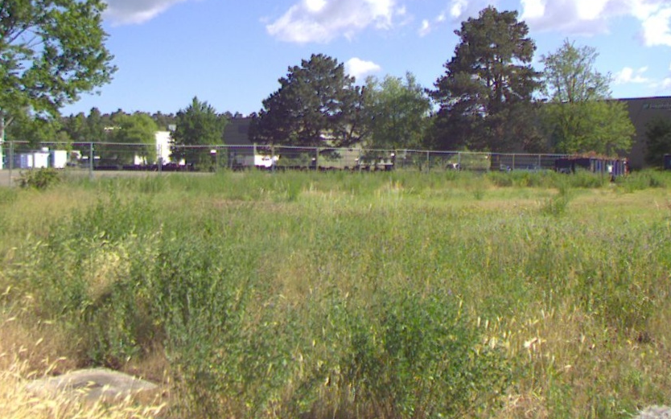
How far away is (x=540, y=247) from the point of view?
31.1 ft

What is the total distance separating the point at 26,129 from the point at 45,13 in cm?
426

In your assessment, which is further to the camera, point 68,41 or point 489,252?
point 68,41

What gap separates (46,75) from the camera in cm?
2324

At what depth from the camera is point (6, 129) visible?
1008 inches

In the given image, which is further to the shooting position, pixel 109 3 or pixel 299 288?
pixel 109 3

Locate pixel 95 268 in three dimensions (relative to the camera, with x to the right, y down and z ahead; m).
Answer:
(-2.33, 0.55, 7.56)

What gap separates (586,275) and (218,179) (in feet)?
79.0

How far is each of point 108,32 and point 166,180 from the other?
18.4 feet

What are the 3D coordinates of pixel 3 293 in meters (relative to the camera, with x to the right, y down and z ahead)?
(-2.98, 0.73, 6.93)

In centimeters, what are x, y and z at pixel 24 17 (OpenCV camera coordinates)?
(-980, -582, 2401)

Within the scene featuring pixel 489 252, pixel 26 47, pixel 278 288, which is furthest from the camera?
pixel 26 47

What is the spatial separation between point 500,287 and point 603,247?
3.65 meters

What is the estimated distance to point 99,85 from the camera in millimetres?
26697

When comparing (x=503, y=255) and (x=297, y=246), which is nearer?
(x=503, y=255)

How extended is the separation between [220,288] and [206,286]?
34 centimetres

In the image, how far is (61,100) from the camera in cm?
2844

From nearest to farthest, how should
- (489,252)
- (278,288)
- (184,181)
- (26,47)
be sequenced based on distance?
(278,288)
(489,252)
(26,47)
(184,181)

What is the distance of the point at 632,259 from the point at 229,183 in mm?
21889

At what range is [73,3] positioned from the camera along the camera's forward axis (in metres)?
22.7

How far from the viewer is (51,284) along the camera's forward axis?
670cm

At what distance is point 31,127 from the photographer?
85.8 feet

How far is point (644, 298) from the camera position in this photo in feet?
22.8
